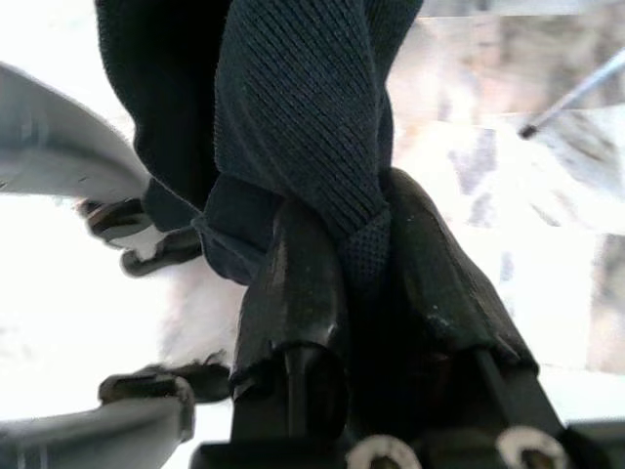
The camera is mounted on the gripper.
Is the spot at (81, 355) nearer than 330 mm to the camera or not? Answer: no
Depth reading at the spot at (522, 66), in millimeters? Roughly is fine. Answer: about 1018 mm
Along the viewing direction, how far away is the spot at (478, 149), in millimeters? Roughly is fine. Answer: about 940 mm
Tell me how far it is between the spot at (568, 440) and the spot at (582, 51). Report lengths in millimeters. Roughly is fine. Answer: about 1298 mm
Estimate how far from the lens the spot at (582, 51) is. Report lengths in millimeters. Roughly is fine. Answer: about 1048 mm
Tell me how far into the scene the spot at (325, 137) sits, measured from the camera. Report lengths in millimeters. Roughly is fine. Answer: about 62 mm
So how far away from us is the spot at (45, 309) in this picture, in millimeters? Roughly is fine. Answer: about 761 mm
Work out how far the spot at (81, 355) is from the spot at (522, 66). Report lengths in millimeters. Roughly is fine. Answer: about 1210 mm
